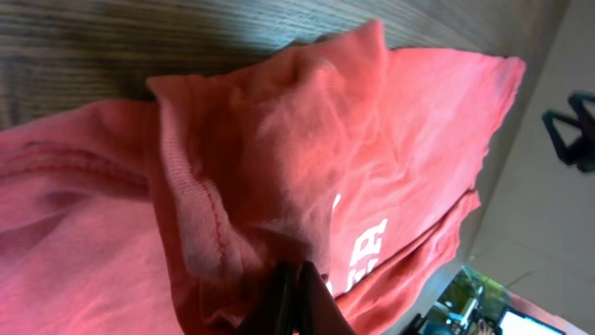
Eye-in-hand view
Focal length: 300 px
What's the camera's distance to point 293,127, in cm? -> Around 11.3 centimetres
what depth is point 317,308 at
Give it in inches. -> Around 2.5 inches
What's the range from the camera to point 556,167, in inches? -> Around 27.7 inches
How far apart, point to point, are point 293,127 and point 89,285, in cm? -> Around 9.3 centimetres
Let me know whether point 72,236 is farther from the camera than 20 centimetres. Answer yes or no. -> No
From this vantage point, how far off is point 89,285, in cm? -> Around 10.8 centimetres
